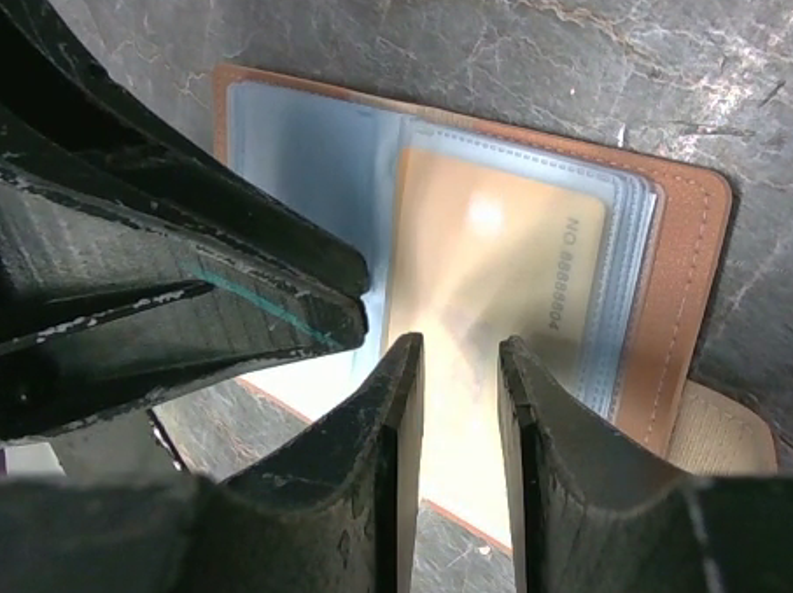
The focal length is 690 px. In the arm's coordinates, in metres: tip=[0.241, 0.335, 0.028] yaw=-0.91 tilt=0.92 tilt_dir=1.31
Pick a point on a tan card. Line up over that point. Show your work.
Tan card: at (494, 263)
Going straight down, the gripper lands at: (504, 333)
Error right in the image: about -0.002 m
Error up in the image: about 0.017 m
Image right, in the arm's axes = (cos(yaw), sin(yaw)) = (cos(-0.91), sin(-0.91)) = (0.614, -0.790)
Image up, in the arm's axes = (-sin(yaw), cos(yaw)) = (0.790, 0.614)
Move = error right * image right + error up * image up = -0.002 * (0.614, -0.790) + 0.017 * (0.790, 0.614) = (0.012, 0.012) m
New position = tip + move = (0.241, 0.335) + (0.012, 0.012) = (0.253, 0.347) m
Distance to move = sqrt(0.012^2 + 0.012^2) = 0.017 m
Lined up before moving (within 0.02 m)? 0.017 < 0.02, so yes
